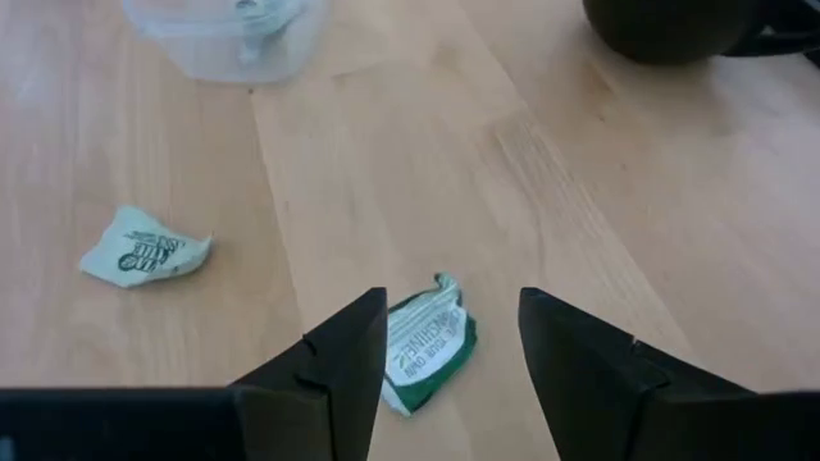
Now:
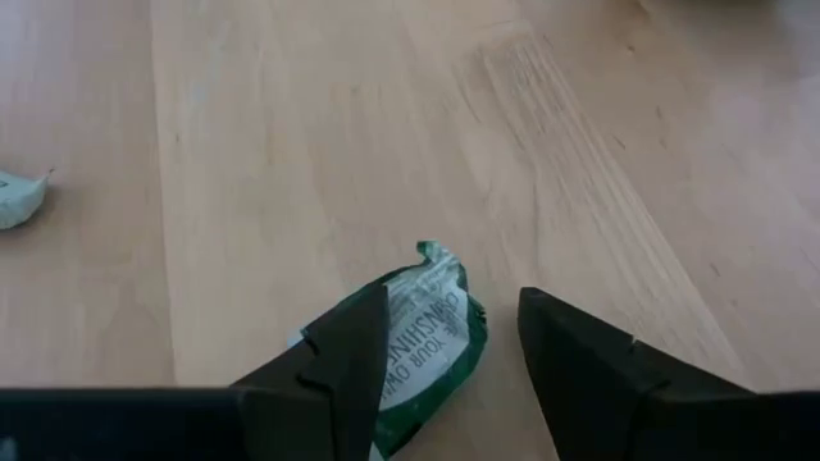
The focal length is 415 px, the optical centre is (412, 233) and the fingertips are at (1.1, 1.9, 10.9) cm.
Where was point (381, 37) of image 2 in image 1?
[421, 121]
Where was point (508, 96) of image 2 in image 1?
[514, 158]
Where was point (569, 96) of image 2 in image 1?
[558, 156]
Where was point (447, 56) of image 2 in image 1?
[469, 132]
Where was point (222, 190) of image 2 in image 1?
[323, 240]
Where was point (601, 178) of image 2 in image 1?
[584, 214]
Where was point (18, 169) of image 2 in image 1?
[188, 233]
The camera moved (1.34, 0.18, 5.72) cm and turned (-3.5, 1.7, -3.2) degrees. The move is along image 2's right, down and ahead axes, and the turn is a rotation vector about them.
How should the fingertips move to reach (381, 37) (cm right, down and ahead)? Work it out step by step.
In image 1: (421, 121)
Lens distortion: small
With the camera's turn undone = (421, 121) rotated by (3.5, -1.7, 3.2) degrees = (416, 94)
Parallax in y = 94 - 37 = 57 px
Pixels from centre = 94 - 233 = -139 px
Depth = (focal length · move down - pixels from centre · move ahead) / parallax = (415 · 0.18 - (-139) · 5.72) / 57 = (74.7 - (-795.08)) / 57 = 869.78 / 57 = 15.3 cm
Right of the camera = (x - centre x) · depth / focal length = (381 - 412) · 15.3 / 415 = -1.1 cm
Down from the camera = (y - centre y) · depth / focal length = (37 - 233) · 15.3 / 415 = -7.2 cm
From the fingertips = (right, down, depth) - fingertips = (-1.1, -7.2, 15.3) - (1.1, 1.9, 10.9) = (-2.2, -9.1, 4.4) cm
Between the fingers? no
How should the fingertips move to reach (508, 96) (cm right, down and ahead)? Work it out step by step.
In image 1: (514, 158)
Lens distortion: small
With the camera's turn undone = (514, 158) rotated by (3.5, -1.7, 3.2) degrees = (507, 138)
Parallax in y = 138 - 96 = 42 px
Pixels from centre = 138 - 233 = -95 px
Depth = (focal length · move down - pixels from centre · move ahead) / parallax = (415 · 0.18 - (-95) · 5.72) / 42 = (74.7 - (-543.4)) / 42 = 618.1 / 42 = 14.7 cm
Right of the camera = (x - centre x) · depth / focal length = (508 - 412) · 14.7 / 415 = 3.4 cm
Down from the camera = (y - centre y) · depth / focal length = (96 - 233) · 14.7 / 415 = -4.9 cm
From the fingertips = (right, down, depth) - fingertips = (3.4, -4.9, 14.7) - (1.1, 1.9, 10.9) = (2.3, -6.8, 3.8) cm
Between the fingers? no
